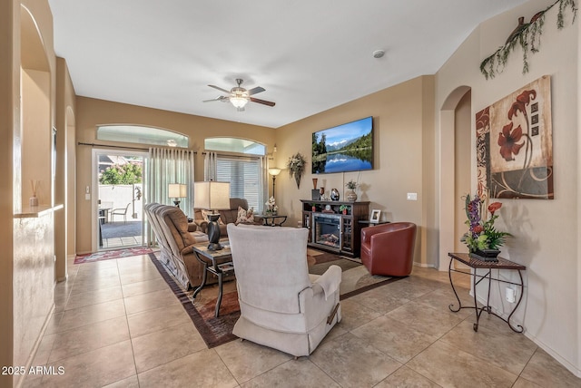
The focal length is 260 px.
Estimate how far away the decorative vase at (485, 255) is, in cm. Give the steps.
Opposite edges: (469, 253), (498, 256)
Physical span ≈ 26.5 cm
Span in the image = √((498 − 469)² + (256 − 253)²) = 29 px
Depth = focal length × physical span / span in the image = 260 × 26.5 / 29 = 237.6 cm
